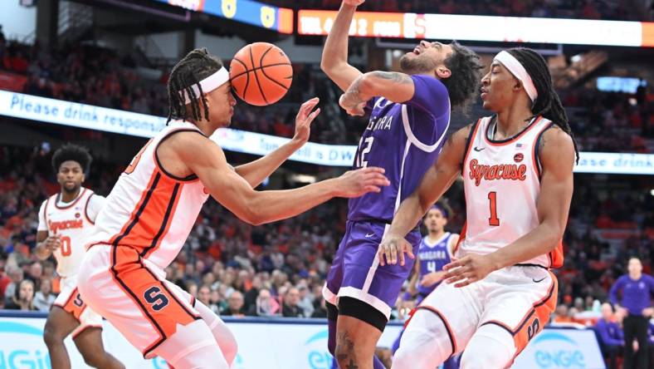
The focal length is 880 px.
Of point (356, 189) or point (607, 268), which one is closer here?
point (356, 189)

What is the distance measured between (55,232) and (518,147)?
503 cm

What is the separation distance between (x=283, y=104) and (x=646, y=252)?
492 inches

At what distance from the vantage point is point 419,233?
501 cm

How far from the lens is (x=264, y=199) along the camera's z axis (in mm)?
4363

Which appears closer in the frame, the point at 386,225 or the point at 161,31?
the point at 386,225

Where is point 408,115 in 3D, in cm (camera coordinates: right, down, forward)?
(46, -38, 492)

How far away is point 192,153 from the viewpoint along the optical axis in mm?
4422

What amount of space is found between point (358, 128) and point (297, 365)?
1810cm

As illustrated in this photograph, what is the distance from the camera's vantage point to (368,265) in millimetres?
4766

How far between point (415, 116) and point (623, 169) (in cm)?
2368

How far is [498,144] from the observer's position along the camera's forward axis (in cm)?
471

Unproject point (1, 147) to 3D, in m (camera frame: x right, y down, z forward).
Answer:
(-8.40, -0.95, 22.58)

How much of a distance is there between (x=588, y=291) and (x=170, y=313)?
2037 centimetres

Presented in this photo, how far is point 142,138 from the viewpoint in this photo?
2558 centimetres

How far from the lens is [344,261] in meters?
4.91

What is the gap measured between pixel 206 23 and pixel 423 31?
271 inches

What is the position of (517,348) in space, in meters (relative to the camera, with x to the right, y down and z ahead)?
(0.95, 0.82, 4.39)

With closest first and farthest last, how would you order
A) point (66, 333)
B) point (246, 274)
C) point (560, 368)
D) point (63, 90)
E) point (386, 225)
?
point (386, 225) < point (66, 333) < point (560, 368) < point (246, 274) < point (63, 90)

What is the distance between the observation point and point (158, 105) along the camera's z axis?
2428 cm

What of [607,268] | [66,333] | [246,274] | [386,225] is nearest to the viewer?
[386,225]

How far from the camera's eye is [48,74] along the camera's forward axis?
879 inches

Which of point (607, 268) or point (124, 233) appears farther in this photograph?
point (607, 268)
